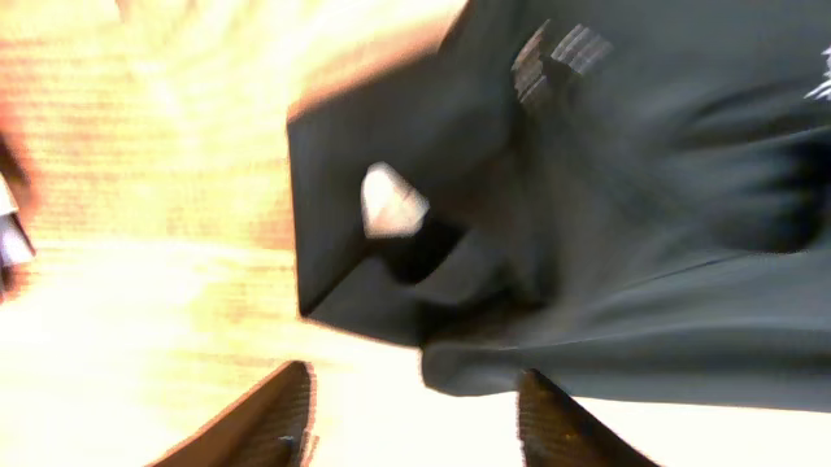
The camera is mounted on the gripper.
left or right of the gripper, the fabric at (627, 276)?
Right.

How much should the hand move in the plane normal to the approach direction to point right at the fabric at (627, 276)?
Right by 10.2 centimetres and down by 3.4 centimetres.

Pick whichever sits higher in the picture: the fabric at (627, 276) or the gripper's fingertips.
The fabric at (627, 276).

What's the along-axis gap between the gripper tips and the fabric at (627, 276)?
10.1 centimetres.

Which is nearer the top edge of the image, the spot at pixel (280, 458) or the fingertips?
The fingertips.

